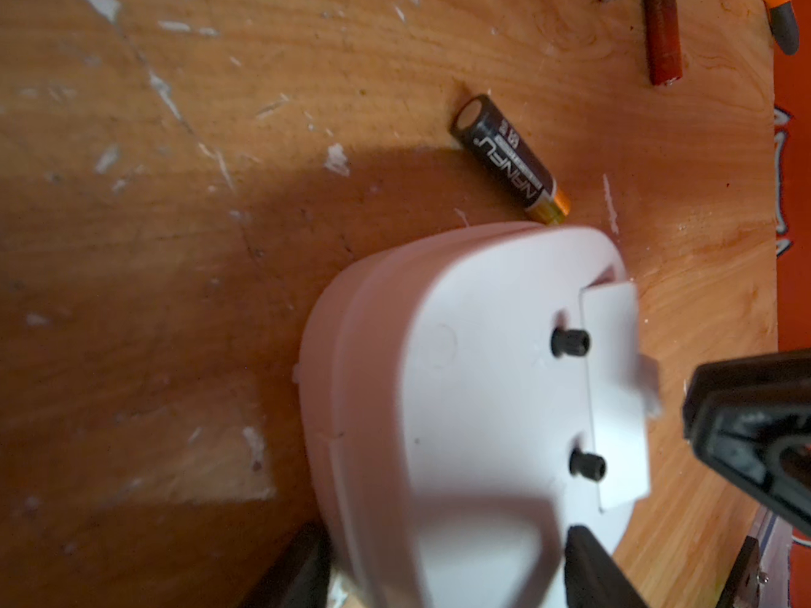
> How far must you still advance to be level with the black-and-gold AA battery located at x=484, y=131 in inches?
2.5 inches
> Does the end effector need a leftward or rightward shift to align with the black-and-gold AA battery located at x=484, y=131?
Right
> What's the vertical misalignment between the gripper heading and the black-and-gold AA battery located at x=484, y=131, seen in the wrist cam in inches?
Up by 3.1 inches
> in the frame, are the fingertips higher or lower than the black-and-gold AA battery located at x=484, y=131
Lower
